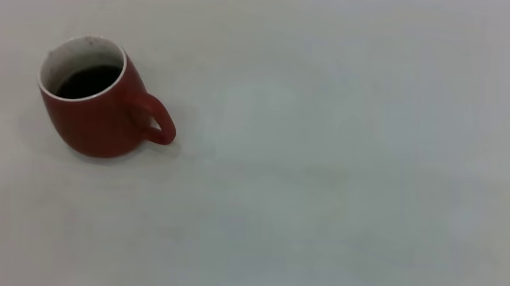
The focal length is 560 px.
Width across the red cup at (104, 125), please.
approximately 9.4 centimetres
